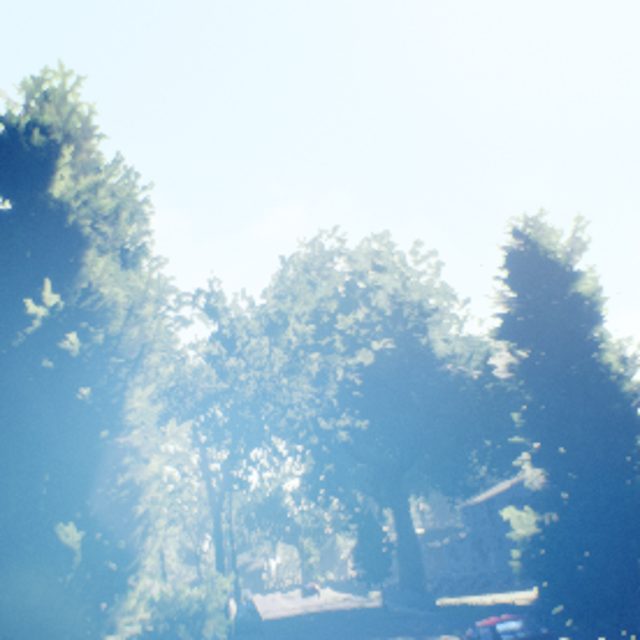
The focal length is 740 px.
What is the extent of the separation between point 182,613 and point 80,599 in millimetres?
2670

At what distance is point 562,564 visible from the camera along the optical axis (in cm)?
2568

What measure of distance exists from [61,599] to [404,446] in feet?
163

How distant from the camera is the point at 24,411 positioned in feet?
46.1

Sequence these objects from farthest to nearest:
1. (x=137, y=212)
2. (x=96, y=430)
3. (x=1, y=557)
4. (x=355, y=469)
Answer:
1. (x=355, y=469)
2. (x=137, y=212)
3. (x=96, y=430)
4. (x=1, y=557)

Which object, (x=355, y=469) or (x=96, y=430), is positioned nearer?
(x=96, y=430)

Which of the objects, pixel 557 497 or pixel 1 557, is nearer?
pixel 1 557

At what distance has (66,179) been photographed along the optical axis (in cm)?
1601

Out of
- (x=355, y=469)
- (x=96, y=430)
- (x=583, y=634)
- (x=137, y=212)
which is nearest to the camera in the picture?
(x=96, y=430)

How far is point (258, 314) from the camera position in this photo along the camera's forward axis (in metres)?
69.1

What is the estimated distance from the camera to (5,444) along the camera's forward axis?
544 inches

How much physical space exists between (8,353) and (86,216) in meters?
3.83

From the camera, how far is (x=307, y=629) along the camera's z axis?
48020 millimetres

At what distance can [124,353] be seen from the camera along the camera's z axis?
16698 millimetres

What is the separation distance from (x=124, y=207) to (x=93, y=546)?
770 cm

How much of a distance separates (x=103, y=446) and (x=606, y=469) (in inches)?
745

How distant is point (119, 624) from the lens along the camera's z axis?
12899 millimetres

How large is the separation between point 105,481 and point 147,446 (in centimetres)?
110

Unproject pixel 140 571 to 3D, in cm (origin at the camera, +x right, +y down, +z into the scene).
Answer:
(-323, 449, 1284)

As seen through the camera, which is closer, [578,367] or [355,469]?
[578,367]

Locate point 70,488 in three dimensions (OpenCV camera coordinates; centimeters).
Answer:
(-534, 359, 1526)

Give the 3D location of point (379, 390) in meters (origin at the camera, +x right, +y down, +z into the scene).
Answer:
(4.14, 5.36, 55.50)

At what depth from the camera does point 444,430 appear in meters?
63.2
